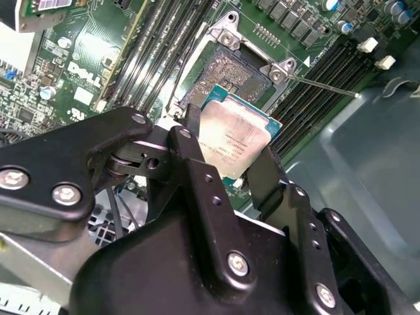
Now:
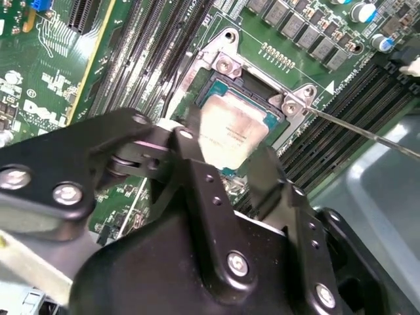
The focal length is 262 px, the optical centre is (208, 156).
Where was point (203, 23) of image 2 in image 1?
[213, 6]
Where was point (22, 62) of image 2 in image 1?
[72, 31]
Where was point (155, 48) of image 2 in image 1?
[175, 24]
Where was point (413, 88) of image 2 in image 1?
[366, 62]
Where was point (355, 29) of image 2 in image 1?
[324, 16]
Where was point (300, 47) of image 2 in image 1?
[284, 28]
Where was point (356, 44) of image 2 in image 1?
[325, 28]
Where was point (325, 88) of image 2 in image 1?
[303, 62]
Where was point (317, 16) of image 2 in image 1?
[297, 5]
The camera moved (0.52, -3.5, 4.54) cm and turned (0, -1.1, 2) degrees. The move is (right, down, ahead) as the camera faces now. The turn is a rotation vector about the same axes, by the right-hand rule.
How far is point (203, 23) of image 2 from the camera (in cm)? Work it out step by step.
Same point in image 1: (213, 6)
Lens distortion: small
With the camera's turn undone = (213, 6) rotated by (0, 1.1, -2) degrees = (213, 6)
Parallax in y = 6 - 23 = -17 px
Pixels from centre = 6 - 156 = -150 px
Depth = (focal length * move down - pixels from centre * move ahead) / parallax = (262 * (-3.5) - (-150) * 4.54) / (-17) = (-917 - (-681)) / (-17) = -236 / (-17) = 13.9 cm
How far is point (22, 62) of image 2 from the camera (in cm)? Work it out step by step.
Same point in image 1: (72, 31)
Lens distortion: small
With the camera's turn undone = (72, 31) rotated by (0, 1.1, -2) degrees = (74, 37)
Parallax in x = 74 - 22 = 52 px
Pixels from centre = 74 - 208 = -134 px
Depth = (focal length * move right - pixels from centre * move ahead) / parallax = (262 * 0.52 - (-134) * 4.54) / 52 = (136.24 - (-608.36)) / 52 = 744.6 / 52 = 14.3 cm
